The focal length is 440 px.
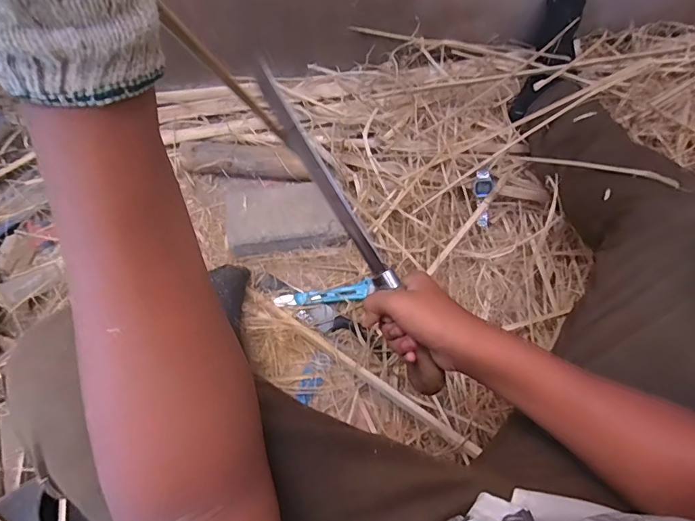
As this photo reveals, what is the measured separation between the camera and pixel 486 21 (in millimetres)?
789

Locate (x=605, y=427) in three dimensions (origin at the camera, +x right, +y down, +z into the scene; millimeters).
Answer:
(199, 130, 340)

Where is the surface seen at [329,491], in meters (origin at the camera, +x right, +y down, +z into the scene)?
(-0.013, 0.170, 0.323)

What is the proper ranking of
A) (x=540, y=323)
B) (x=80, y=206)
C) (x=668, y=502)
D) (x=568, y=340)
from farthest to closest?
(x=540, y=323) → (x=568, y=340) → (x=668, y=502) → (x=80, y=206)

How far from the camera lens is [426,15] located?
764mm

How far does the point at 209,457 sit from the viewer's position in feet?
0.725

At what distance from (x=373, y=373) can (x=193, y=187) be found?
19.10 inches

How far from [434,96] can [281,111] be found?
17.50 inches

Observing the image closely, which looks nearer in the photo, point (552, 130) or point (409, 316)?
point (409, 316)

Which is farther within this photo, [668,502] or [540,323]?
[540,323]

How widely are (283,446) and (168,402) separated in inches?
5.32

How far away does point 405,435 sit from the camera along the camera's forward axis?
667mm

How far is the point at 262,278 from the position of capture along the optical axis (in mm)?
768

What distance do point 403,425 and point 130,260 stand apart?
0.577 meters

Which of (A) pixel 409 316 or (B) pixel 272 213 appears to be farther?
(B) pixel 272 213

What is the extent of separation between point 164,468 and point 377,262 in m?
0.272

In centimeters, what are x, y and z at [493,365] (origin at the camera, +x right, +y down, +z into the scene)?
(12.5, 9.0, 37.7)

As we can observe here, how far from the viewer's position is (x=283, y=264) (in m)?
0.777

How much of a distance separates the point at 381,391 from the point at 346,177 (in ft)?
1.234

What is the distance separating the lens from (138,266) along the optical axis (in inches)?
7.20

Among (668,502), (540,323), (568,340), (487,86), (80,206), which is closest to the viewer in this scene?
(80,206)

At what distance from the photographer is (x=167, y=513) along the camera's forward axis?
0.673 feet

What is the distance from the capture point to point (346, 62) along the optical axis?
84.1 cm
